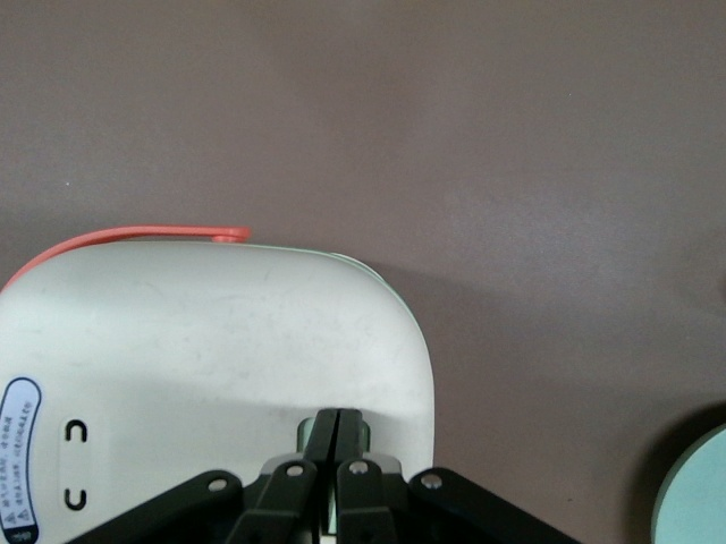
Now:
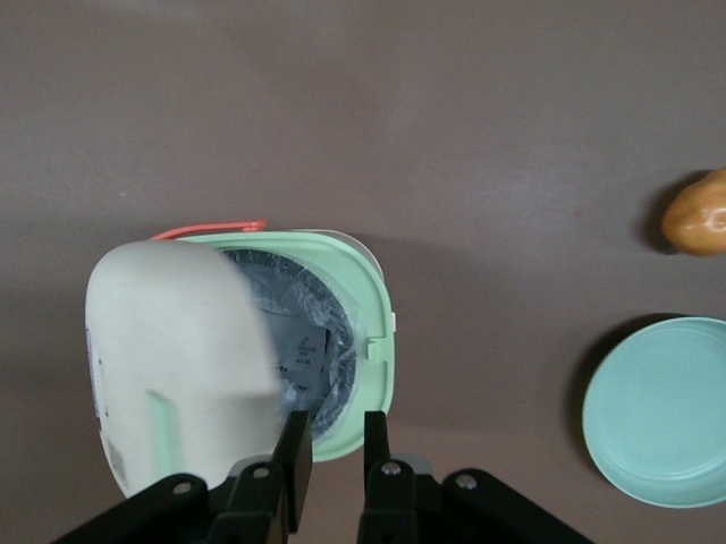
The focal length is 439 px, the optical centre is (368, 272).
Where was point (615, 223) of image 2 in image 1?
[703, 278]
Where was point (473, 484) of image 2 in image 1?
on the gripper
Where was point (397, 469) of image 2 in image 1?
on the gripper
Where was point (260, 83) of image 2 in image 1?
[264, 58]
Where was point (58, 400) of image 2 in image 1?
out of view
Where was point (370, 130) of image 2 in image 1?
[400, 131]
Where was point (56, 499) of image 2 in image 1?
out of view
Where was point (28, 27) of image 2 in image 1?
out of view
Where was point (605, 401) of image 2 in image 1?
[682, 513]
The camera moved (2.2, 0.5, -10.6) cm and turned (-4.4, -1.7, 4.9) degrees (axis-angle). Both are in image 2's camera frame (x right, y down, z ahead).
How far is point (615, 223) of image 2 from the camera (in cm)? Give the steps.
Same point in image 1: (703, 278)
Lens distortion: small
Without the rotation = (703, 278) rotated by (4.4, 1.7, -4.9) degrees = (723, 214)
Parallax in x = 723 - 615 = 108 px
Pixels from centre = 723 - 368 = 355 px
Depth = (focal length * move right - pixels from centre * move ahead) / parallax = (439 * 2.2 - 355 * (-10.6)) / 108 = (965.8 - (-3763)) / 108 = 4728.8 / 108 = 43.8 cm
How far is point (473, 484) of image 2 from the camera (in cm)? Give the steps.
Same point in image 1: it moves with the camera, so can't triangulate
Depth ~ 9.9 cm
